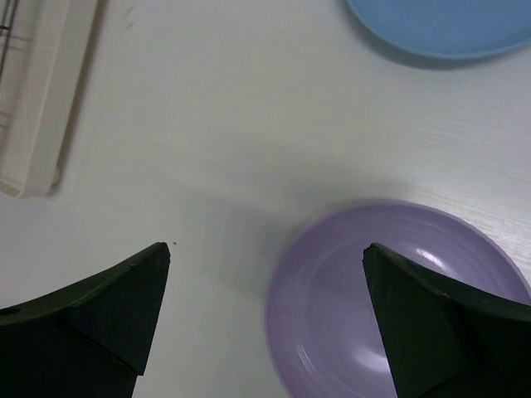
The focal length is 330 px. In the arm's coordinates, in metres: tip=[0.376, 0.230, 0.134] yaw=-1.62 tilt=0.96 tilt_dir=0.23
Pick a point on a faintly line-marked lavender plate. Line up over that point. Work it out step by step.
Faintly line-marked lavender plate: at (323, 335)
Spot straight below the gripper: (323, 236)
Error right in the image ≈ -0.003 m
Error up in the image ≈ -0.085 m
Image right, in the arm's axes = (cos(yaw), sin(yaw)) = (cos(-1.62), sin(-1.62)) = (-0.049, -0.999)
Image up, in the arm's axes = (-sin(yaw), cos(yaw)) = (0.999, -0.049)
Move = error right * image right + error up * image up = -0.003 * (-0.049, -0.999) + (-0.085) * (0.999, -0.049) = (-0.085, 0.007) m
Goal = tip + move = (0.376, 0.230) + (-0.085, 0.007) = (0.291, 0.237) m
Length of the move = sqrt((-0.085)^2 + 0.007^2) = 0.085 m
Lined up before moving (within 0.02 m)? 0.085 >= 0.02, so no
